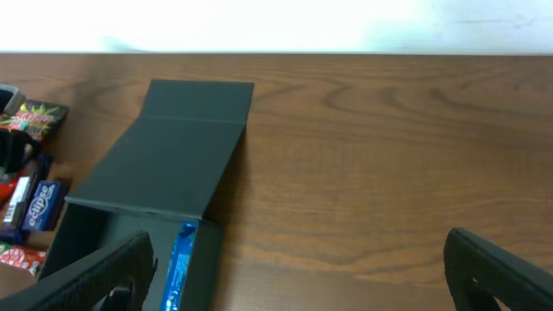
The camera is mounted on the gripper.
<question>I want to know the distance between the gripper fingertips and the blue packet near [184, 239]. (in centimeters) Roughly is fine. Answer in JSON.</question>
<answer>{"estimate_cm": 35}</answer>
